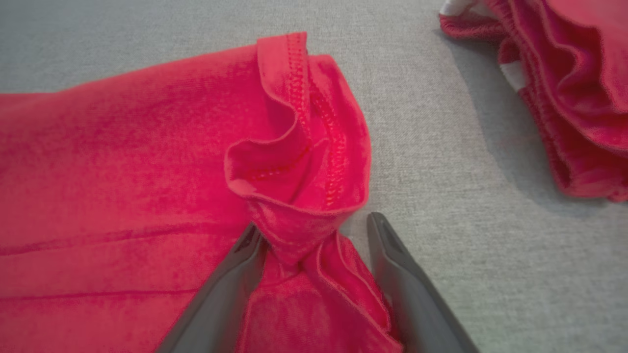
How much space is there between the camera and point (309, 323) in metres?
0.081

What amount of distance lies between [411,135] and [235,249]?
0.092 meters

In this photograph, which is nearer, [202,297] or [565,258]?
[202,297]

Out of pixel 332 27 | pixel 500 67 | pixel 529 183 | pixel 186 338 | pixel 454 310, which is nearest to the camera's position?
pixel 186 338

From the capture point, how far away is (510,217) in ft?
0.316

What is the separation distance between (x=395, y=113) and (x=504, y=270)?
0.081 m

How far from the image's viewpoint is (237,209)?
0.322 ft

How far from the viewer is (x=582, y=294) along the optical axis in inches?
3.32

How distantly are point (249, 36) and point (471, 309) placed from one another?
0.186 metres

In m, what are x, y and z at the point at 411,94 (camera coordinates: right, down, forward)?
(0.051, -0.053, 0.126)

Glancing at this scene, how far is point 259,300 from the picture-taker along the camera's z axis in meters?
0.084

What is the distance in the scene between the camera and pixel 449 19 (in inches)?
5.67

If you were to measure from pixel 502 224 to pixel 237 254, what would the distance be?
0.102 metres

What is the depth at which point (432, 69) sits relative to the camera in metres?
0.135

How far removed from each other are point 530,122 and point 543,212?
50 mm

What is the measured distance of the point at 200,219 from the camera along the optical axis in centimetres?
9.8

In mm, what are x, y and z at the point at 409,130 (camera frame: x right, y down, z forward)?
(46, -31, 115)

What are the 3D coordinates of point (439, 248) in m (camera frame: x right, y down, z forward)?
(0.048, 0.020, 0.091)

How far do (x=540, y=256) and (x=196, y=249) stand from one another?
0.434ft

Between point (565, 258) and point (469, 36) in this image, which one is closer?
point (565, 258)

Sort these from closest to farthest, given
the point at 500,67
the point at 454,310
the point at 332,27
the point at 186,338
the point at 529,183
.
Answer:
the point at 186,338 → the point at 454,310 → the point at 529,183 → the point at 500,67 → the point at 332,27

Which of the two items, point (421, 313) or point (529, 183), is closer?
point (421, 313)

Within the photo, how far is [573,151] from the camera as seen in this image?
8.5cm
